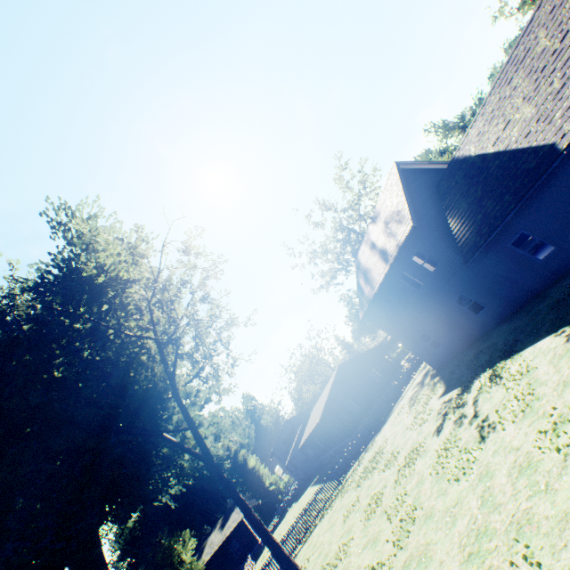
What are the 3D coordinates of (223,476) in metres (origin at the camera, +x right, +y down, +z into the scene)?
(-3.15, 9.92, 14.73)

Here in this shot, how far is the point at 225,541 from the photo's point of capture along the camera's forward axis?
36.8 metres

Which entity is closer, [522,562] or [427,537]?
[522,562]

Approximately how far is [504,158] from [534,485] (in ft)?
45.2

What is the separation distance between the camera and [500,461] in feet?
24.7

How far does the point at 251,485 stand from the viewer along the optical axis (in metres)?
47.3

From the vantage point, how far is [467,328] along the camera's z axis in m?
18.3

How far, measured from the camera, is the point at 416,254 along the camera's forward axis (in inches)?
722

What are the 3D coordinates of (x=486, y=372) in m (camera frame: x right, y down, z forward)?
(8.97, 3.90, 12.67)

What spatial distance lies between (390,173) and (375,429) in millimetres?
21855

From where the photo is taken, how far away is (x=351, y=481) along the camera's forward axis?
20.5 meters

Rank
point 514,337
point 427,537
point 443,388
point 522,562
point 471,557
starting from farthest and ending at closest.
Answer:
point 443,388 → point 514,337 → point 427,537 → point 471,557 → point 522,562

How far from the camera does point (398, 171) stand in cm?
2008

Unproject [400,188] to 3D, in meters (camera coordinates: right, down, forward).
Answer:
(7.73, -6.47, 19.09)

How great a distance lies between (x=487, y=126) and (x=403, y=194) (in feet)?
17.2

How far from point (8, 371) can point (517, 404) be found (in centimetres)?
2061

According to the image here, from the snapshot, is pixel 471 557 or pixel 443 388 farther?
pixel 443 388

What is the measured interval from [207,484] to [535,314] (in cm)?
5552

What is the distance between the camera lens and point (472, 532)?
664cm

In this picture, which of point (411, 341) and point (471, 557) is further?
point (411, 341)

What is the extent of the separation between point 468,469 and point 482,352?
28.7 ft

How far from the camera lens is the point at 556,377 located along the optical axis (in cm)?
803

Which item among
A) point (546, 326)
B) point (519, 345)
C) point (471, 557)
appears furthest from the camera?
point (519, 345)
